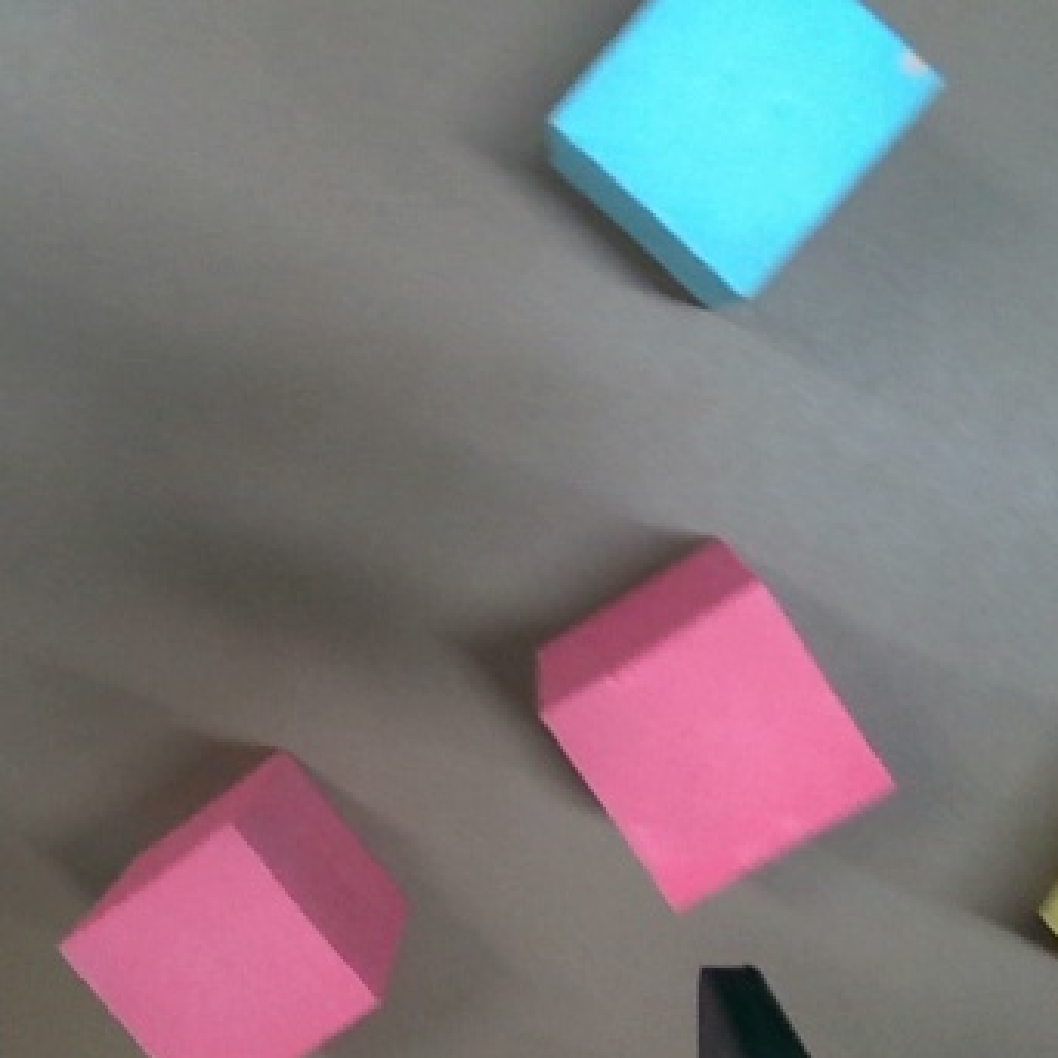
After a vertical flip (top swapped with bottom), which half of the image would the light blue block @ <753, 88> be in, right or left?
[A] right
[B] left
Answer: A
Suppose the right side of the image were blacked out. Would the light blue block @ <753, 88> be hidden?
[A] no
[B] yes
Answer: B
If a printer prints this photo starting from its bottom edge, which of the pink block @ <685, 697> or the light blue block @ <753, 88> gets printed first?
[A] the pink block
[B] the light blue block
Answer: A
